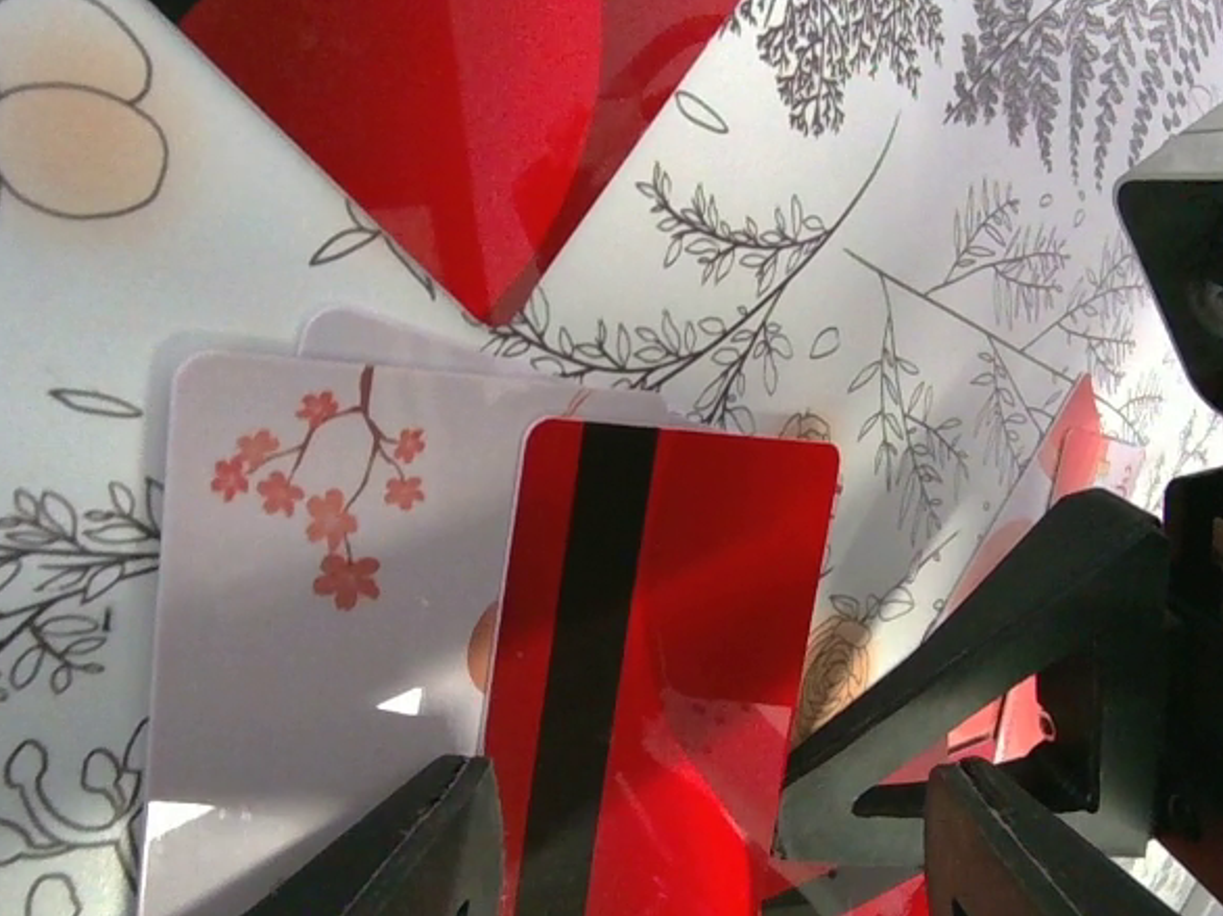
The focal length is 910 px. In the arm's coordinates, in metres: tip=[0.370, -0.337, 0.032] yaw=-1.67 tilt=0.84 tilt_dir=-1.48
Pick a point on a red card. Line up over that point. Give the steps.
Red card: pixel (673, 518)
Where the gripper would land: (589, 733)
Gap right in the image ≈ 0.015 m
Gap up in the image ≈ 0.024 m
Image right, in the arm's axes = (cos(yaw), sin(yaw)) = (cos(-1.67), sin(-1.67)) = (-0.099, -0.995)
Image up, in the arm's axes = (-sin(yaw), cos(yaw)) = (0.995, -0.099)
Move = gap right * image right + gap up * image up = 0.015 * (-0.099, -0.995) + 0.024 * (0.995, -0.099) = (0.022, -0.017) m
Target = tip + move = (0.370, -0.337) + (0.022, -0.017) = (0.392, -0.354) m
Length of the move = sqrt(0.022^2 + (-0.017)^2) = 0.028 m
Already lined up (within 0.02 m)? 0.028 >= 0.02, so no
